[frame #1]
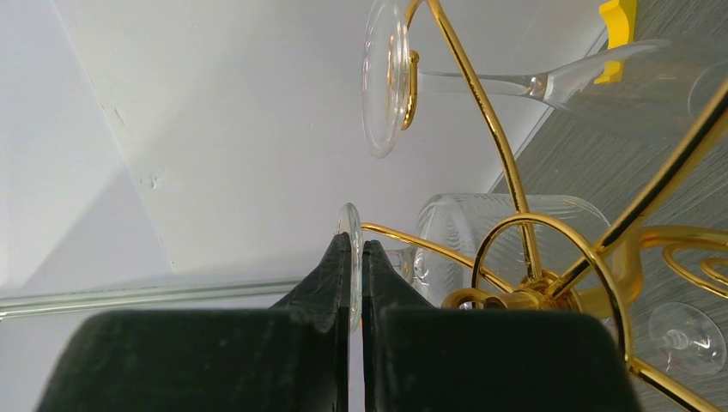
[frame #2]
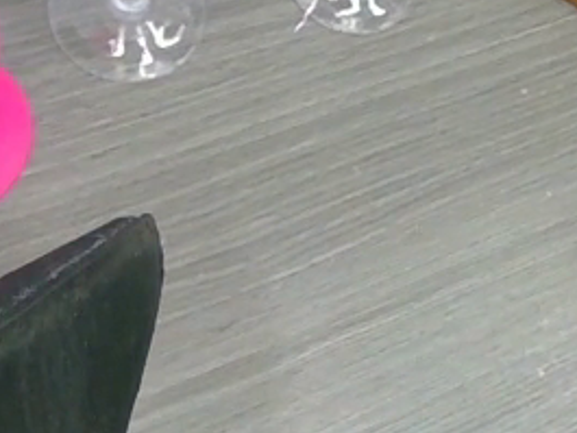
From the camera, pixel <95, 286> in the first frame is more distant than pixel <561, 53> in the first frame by 27.2 cm.
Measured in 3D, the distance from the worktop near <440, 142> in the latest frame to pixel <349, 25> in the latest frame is 7.2 cm.
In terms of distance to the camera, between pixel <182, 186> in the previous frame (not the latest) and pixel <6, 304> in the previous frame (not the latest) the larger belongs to pixel <6, 304> in the previous frame (not the latest).
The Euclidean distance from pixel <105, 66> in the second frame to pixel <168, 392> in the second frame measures 14.4 cm.
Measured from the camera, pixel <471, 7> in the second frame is 46.1 cm away.
